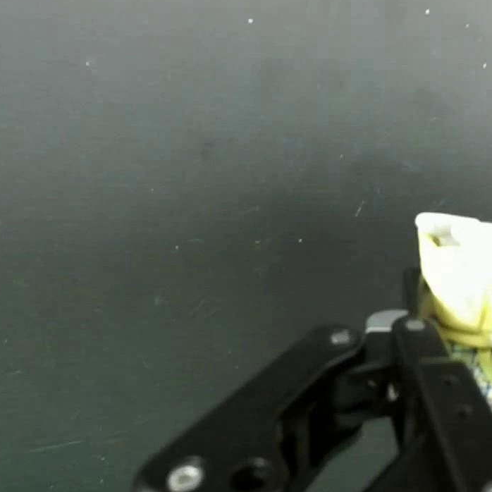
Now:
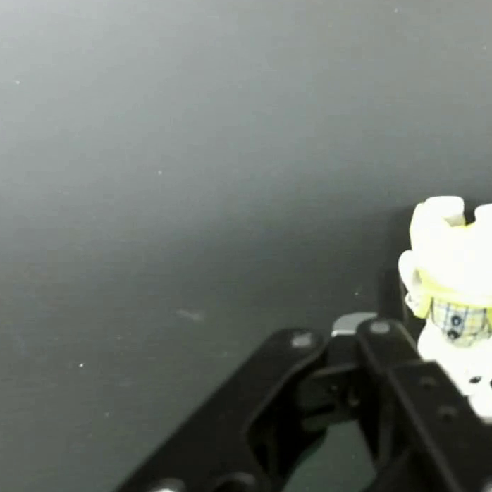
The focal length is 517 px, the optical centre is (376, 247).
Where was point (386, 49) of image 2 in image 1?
out of view
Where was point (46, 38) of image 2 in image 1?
out of view
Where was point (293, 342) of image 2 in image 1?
on the gripper
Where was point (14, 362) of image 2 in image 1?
out of view
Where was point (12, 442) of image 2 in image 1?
out of view
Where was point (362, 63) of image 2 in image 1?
out of view
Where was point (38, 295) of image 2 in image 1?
out of view
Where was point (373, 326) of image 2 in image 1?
on the gripper
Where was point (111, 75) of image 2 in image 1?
out of view
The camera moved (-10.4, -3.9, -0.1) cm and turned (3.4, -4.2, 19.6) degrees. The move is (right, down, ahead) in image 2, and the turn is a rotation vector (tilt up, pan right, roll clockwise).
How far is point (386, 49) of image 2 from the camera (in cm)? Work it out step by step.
In image 1: out of view, so can't triangulate
Depth ≈ 18.2 cm
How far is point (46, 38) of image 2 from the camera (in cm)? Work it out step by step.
In image 1: out of view, so can't triangulate
Depth ≈ 17.7 cm
